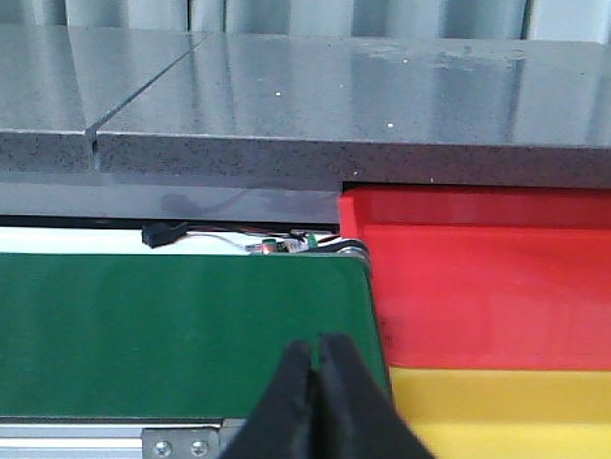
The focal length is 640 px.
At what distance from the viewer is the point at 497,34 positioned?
1151 mm

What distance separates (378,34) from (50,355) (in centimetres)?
99.5

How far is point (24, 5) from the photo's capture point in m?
1.155

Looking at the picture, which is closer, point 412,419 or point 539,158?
point 412,419

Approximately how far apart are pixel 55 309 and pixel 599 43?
103.2 centimetres

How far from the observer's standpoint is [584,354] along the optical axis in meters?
0.433

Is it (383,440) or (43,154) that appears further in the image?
(43,154)

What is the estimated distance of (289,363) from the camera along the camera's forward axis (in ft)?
0.345

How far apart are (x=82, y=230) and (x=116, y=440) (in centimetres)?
36.1

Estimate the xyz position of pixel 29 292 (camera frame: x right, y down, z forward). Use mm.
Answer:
(-156, 36, 368)

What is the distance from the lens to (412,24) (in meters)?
1.163

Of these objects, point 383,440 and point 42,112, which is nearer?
point 383,440

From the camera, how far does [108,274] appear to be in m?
0.387

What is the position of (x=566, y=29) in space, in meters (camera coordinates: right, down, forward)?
(0.458, -0.352, 1.123)

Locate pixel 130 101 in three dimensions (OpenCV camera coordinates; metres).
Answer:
(-0.179, -0.132, 0.658)

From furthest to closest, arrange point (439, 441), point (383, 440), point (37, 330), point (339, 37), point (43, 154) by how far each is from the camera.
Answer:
point (339, 37) → point (43, 154) → point (439, 441) → point (37, 330) → point (383, 440)

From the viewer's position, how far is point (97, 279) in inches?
15.06

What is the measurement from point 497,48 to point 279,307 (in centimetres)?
79.3

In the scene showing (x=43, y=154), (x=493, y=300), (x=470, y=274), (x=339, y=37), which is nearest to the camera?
(x=493, y=300)

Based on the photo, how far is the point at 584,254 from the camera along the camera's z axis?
0.561 meters

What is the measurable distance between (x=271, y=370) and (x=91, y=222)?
0.366 metres

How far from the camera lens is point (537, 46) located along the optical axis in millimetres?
1048

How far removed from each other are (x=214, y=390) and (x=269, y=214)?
1.076ft
